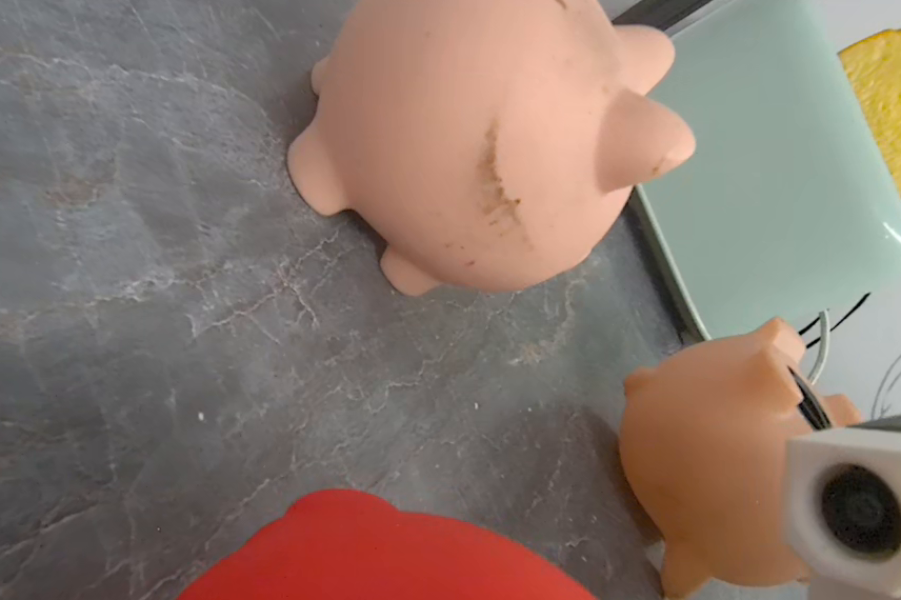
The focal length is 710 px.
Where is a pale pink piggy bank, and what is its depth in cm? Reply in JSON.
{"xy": [484, 133], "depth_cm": 20.6}
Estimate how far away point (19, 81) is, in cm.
17.2
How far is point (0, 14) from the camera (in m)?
0.173
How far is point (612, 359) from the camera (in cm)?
43.3
